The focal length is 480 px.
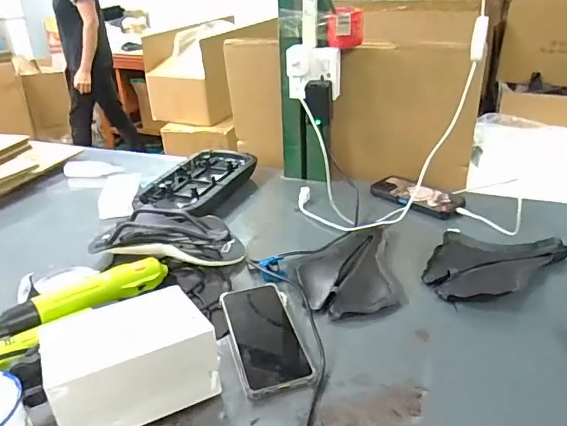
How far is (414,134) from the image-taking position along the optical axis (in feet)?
3.11

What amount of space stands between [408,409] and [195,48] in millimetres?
1976

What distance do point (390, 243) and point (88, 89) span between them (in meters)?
2.41

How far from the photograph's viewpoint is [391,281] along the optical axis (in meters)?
0.68

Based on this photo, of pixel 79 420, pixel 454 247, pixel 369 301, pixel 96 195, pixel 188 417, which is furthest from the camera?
pixel 96 195

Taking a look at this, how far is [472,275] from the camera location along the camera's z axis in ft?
2.24

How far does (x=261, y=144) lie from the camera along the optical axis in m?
1.06

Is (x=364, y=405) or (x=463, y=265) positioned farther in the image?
(x=463, y=265)

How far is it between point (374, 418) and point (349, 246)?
31.3 cm

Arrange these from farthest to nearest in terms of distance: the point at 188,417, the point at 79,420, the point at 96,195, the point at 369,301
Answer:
1. the point at 96,195
2. the point at 369,301
3. the point at 188,417
4. the point at 79,420

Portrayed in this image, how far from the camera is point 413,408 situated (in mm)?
499

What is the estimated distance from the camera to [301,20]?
87.1 cm

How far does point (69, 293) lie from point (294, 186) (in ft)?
1.68

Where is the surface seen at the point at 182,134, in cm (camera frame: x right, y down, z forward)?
(-45.6, -35.5, 217.8)

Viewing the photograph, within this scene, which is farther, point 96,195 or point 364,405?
point 96,195

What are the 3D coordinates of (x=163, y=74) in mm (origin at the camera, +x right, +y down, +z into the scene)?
(-529, -610, 2129)

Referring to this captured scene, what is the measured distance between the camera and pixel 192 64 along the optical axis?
214.4 cm

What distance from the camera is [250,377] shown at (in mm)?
538

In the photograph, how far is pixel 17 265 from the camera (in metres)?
0.77

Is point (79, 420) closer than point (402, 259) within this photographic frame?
Yes

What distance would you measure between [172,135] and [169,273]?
61.59 inches

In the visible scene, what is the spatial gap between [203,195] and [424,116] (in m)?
0.45

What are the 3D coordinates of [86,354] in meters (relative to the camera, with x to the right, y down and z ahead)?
(-0.189, 0.135, 0.462)
